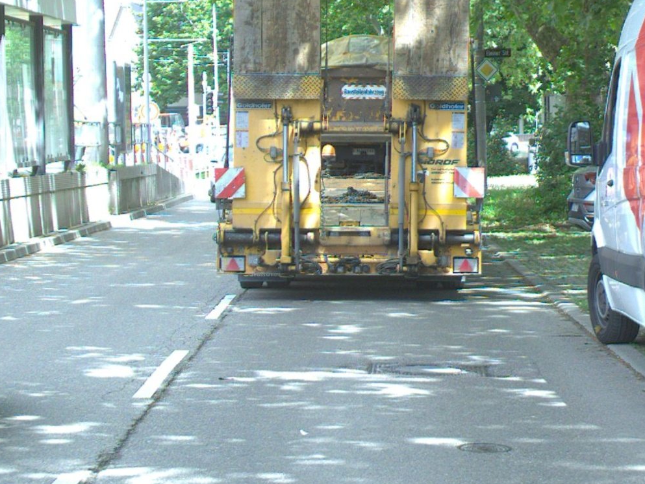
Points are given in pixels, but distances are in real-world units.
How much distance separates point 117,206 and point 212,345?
2353cm

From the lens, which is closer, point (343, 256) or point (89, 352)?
point (89, 352)

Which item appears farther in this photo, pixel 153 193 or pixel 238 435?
pixel 153 193

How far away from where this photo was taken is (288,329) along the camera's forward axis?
18.4 m

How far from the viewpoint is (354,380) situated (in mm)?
14256

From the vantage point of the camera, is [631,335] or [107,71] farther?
[107,71]

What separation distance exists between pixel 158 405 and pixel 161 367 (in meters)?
2.03

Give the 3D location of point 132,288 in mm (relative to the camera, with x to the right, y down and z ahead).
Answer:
(-1968, 482, 23179)

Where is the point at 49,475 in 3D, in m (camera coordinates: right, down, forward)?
(-1.26, 1.07, 10.35)

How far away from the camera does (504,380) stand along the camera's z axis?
47.7ft

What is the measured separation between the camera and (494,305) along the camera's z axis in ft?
68.7

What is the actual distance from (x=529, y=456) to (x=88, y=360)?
18.0 ft

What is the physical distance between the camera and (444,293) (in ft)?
74.4

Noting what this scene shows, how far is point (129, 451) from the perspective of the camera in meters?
11.2

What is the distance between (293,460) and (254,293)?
1176 cm

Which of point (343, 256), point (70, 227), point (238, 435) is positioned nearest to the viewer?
point (238, 435)

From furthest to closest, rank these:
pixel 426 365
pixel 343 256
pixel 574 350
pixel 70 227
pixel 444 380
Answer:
pixel 70 227 > pixel 343 256 > pixel 574 350 > pixel 426 365 > pixel 444 380

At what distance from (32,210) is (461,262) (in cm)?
1105

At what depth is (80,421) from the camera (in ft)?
40.2

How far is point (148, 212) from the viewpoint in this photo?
139 ft

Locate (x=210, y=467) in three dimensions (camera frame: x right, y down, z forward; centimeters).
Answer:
(-53, 106, 1063)

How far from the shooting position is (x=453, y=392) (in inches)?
541

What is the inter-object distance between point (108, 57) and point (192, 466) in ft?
104
